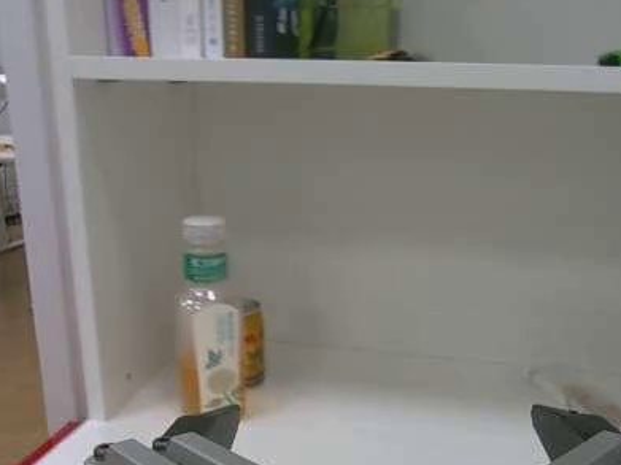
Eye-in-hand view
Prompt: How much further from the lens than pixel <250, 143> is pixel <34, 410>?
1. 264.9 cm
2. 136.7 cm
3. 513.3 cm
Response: 2

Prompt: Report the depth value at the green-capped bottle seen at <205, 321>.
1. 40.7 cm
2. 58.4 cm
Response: 2

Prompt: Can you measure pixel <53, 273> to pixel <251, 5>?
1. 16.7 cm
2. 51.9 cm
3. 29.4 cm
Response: 2

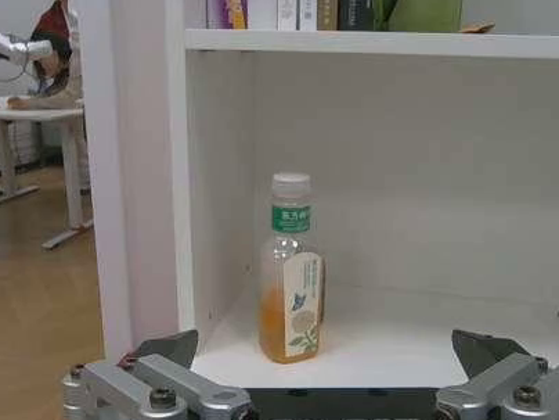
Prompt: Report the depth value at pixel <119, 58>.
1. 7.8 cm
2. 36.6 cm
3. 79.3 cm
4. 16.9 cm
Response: 3

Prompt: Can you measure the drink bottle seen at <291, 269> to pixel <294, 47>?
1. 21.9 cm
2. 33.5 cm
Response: 1

